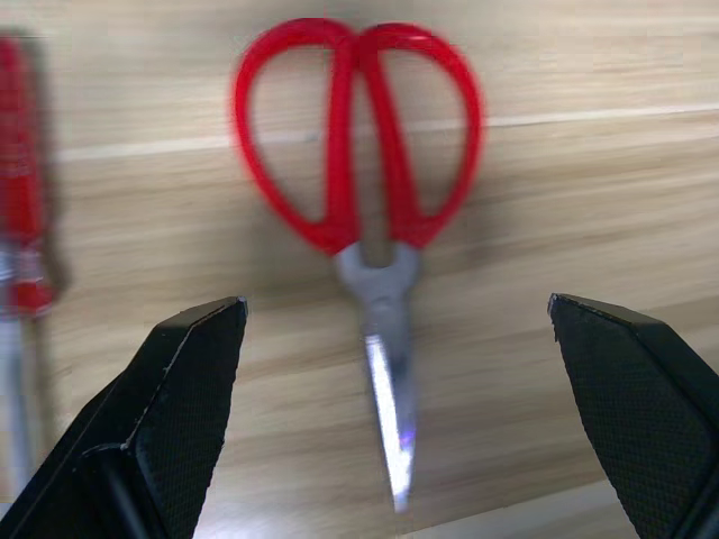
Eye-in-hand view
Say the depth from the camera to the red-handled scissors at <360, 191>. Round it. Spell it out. six inches
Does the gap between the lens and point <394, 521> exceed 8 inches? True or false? false
